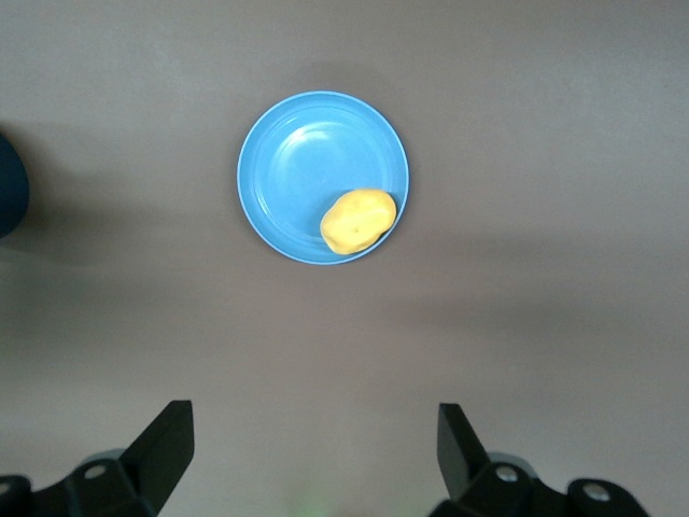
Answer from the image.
Give me the width of the light-blue plate, please. No need to be exact. Answer: 20 cm
Distance of the light-blue plate from the lens? No need to be exact. Answer: 49 cm
